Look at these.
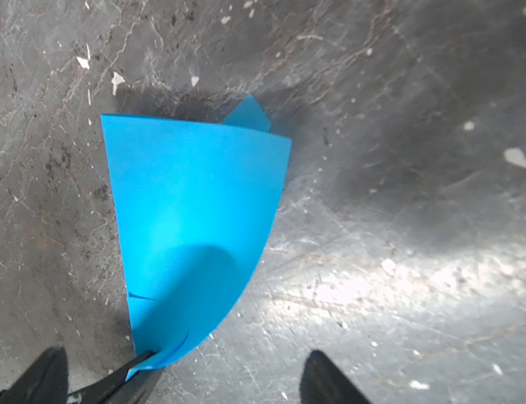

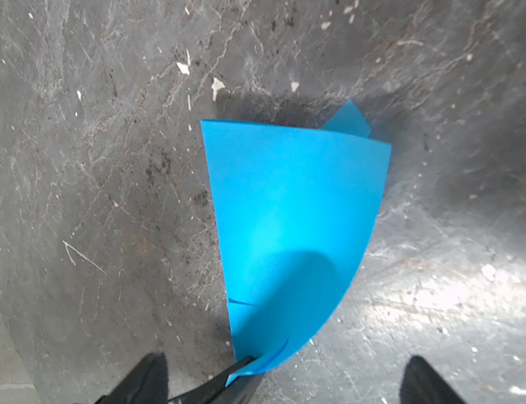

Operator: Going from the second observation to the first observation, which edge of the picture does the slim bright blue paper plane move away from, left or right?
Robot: Right.
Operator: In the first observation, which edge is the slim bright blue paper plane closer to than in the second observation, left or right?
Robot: Left.
